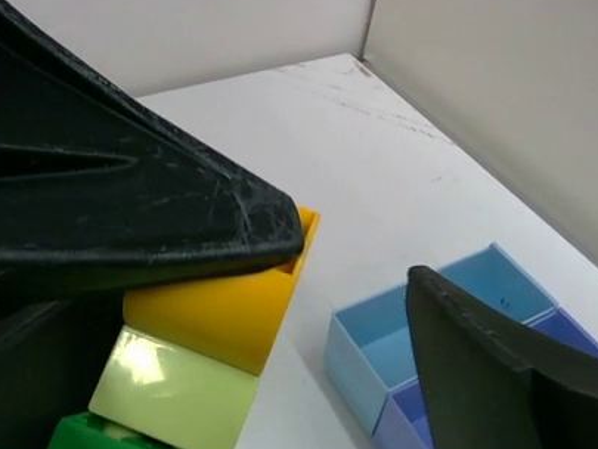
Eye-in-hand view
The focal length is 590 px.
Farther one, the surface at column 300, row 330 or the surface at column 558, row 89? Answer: the surface at column 558, row 89
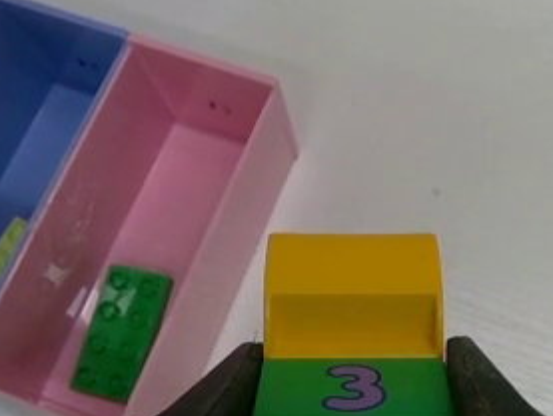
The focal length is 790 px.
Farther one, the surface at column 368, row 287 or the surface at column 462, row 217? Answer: the surface at column 462, row 217
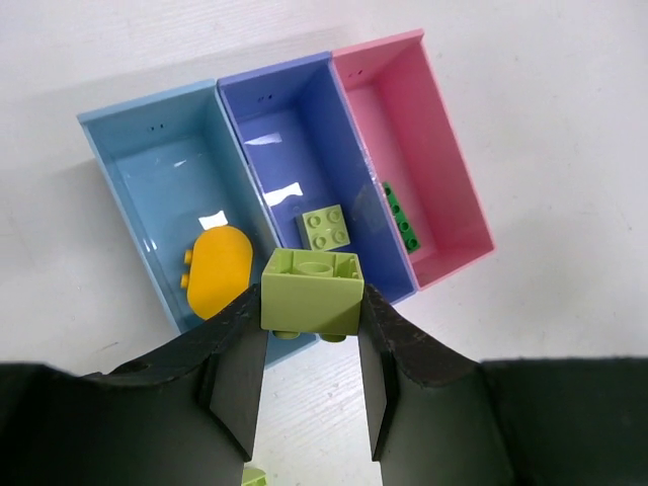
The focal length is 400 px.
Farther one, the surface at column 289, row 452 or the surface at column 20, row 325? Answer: the surface at column 289, row 452
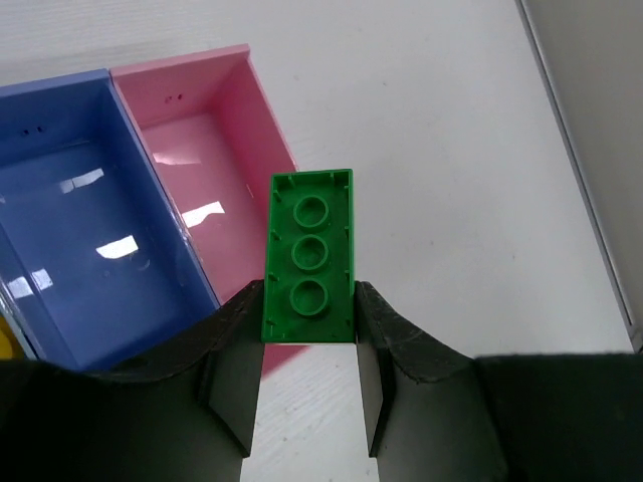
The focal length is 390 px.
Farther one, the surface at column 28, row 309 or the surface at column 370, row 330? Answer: the surface at column 28, row 309
